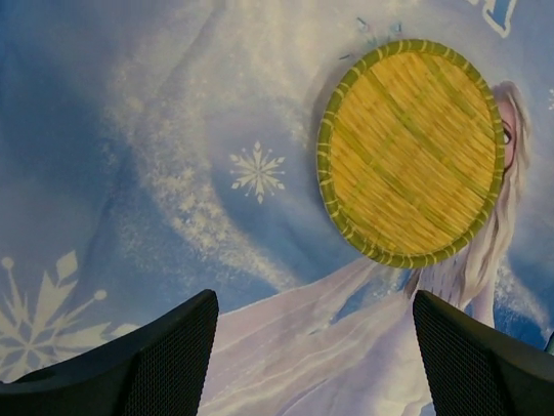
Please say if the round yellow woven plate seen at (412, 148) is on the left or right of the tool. Right.
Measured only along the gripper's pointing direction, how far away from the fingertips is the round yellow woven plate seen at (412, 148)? 19.2 cm.
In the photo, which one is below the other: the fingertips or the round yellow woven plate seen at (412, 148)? The fingertips.
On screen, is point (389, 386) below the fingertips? Yes.
